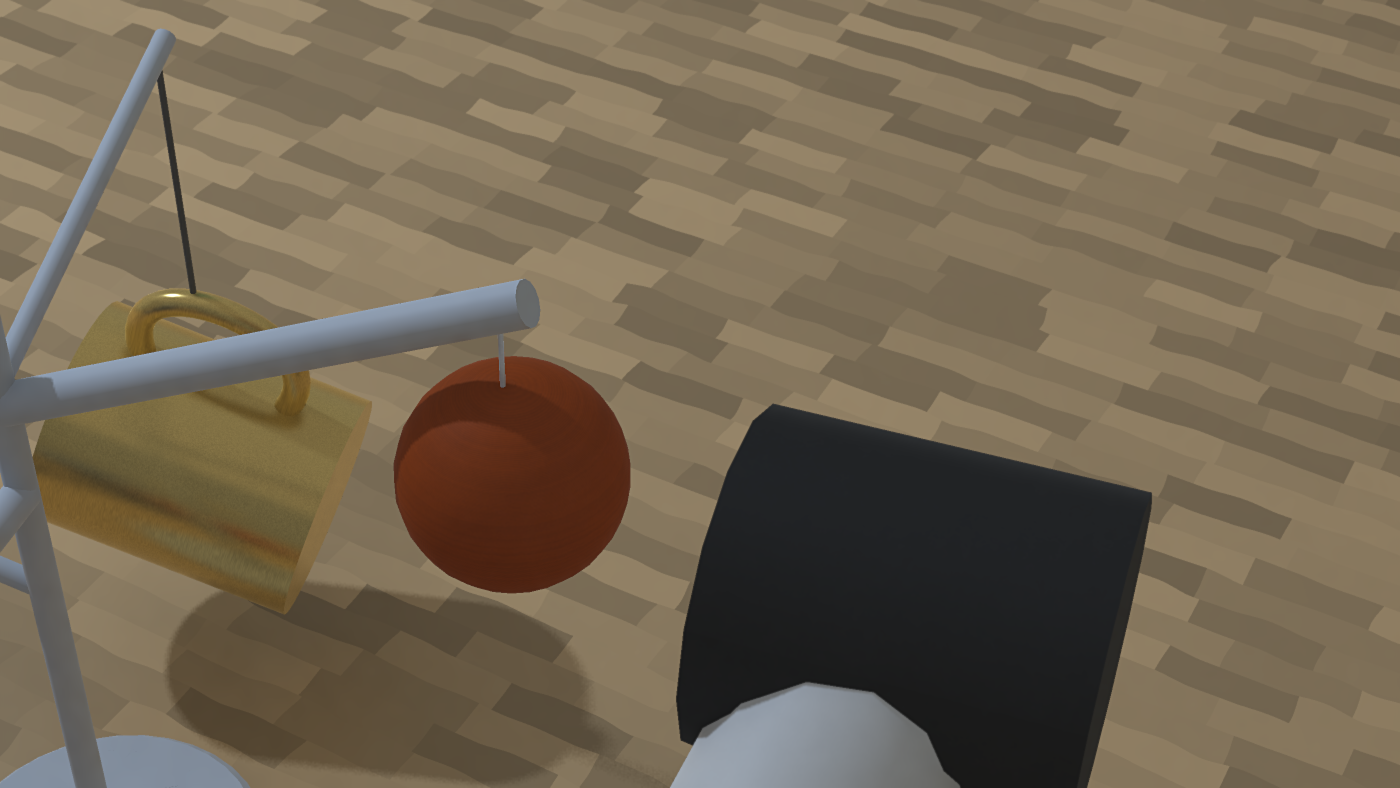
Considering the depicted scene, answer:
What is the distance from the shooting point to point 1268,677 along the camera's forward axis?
903 millimetres

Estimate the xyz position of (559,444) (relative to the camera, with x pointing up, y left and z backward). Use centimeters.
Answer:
(-1.4, 3.8, -61.9)

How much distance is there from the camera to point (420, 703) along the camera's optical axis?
88.3 cm

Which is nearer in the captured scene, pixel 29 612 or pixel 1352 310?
pixel 29 612

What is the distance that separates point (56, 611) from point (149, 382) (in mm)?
118

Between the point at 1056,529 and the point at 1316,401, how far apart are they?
679 millimetres

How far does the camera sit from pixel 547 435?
0.62m

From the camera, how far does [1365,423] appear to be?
102.1 cm

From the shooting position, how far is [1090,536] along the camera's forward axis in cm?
38.8

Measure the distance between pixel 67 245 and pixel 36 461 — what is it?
0.15m

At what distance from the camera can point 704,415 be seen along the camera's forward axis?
39.99 inches

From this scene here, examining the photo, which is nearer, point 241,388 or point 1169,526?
point 241,388

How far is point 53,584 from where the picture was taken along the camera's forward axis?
720mm

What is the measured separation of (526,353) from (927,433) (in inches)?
7.33

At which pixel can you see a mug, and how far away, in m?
[204, 459], 0.815 m

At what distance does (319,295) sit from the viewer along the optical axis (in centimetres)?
107.5

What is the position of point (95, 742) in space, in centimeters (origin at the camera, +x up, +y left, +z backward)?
(-11.7, 20.3, -77.2)

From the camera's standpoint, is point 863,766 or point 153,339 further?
point 153,339
